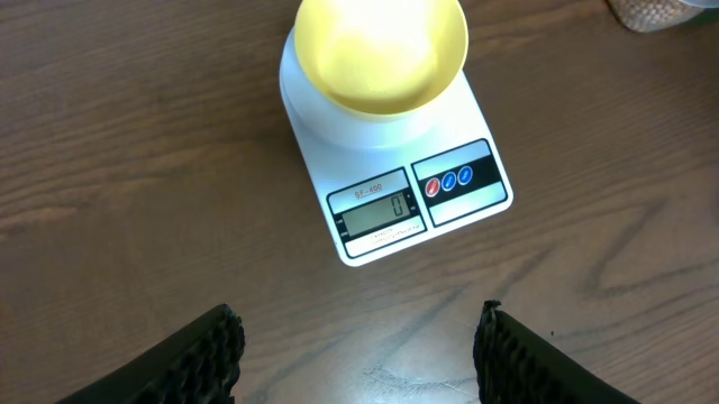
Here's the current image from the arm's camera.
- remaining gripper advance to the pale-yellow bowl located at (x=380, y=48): 24cm
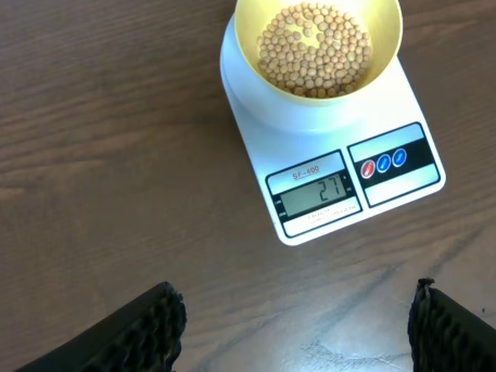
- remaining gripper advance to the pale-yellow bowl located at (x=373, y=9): 23cm
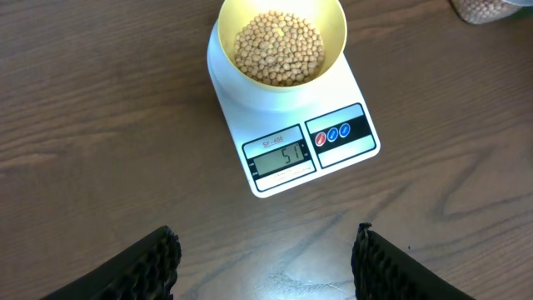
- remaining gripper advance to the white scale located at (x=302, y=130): 20cm
